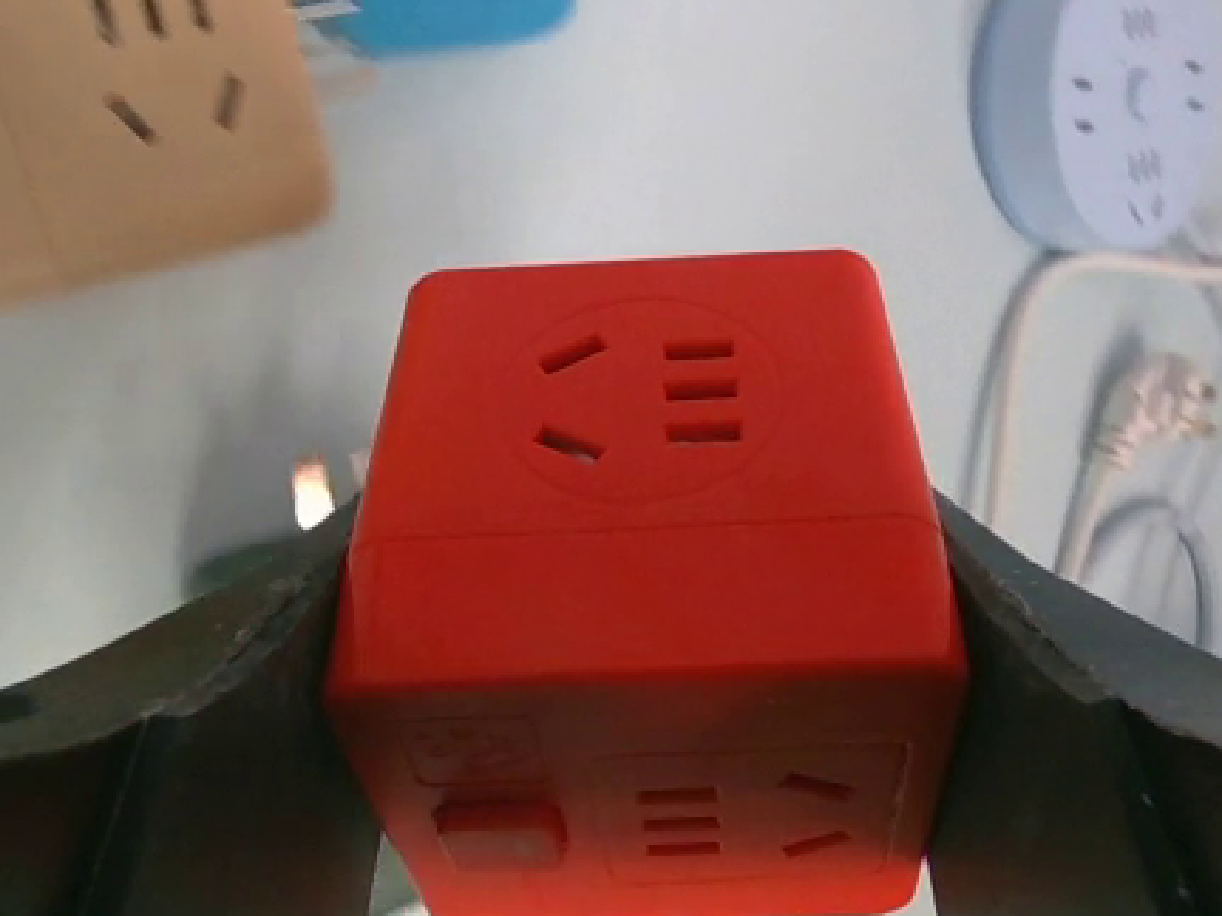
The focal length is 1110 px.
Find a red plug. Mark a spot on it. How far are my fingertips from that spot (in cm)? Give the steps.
Where the fingertips would meet: pixel (653, 503), depth ≈ 14.9 cm
Red plug: pixel (647, 662), depth ≈ 9.6 cm
Ahead = object depth - fingertip depth = 9.6 - 14.9 = -5.3 cm
Right of the fingertips ≈ 0.0 cm
Down from the fingertips ≈ 0.7 cm
Total distance = √(ahead² + right² + down²) = √((-5.3)² + 0.0² + 0.7²) = 5.3 cm
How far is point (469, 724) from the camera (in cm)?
10.0
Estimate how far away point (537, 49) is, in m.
0.250
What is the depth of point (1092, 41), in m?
0.333
